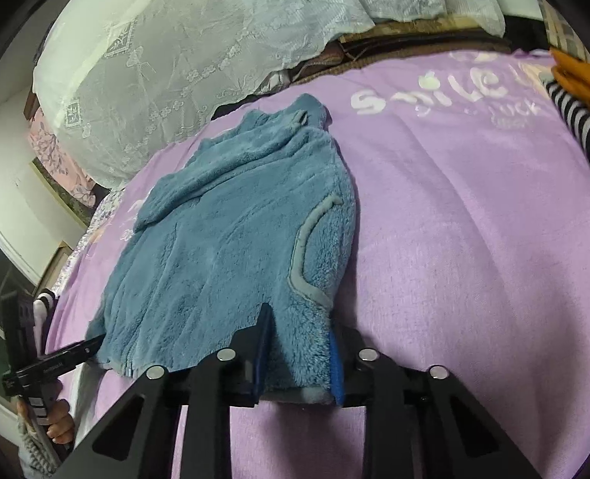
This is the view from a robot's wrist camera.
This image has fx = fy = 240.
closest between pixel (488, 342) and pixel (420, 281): pixel (488, 342)
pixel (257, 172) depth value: 9.6 in
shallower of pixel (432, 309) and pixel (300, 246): pixel (432, 309)
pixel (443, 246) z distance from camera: 4.2 in
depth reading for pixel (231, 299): 5.4 in
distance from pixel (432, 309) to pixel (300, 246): 3.0 in
